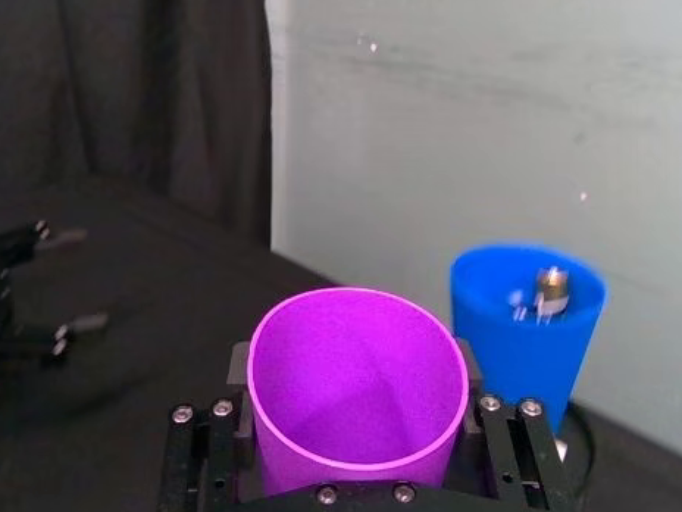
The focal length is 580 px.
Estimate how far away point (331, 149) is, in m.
0.956
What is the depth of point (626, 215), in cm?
65.8
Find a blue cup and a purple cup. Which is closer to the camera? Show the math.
Blue cup: pixel (529, 356), depth ≈ 22.3 cm
Purple cup: pixel (356, 375), depth ≈ 16.9 cm
Comparison: 16.9 < 22.3
Answer: purple cup
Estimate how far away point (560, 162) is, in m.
0.694
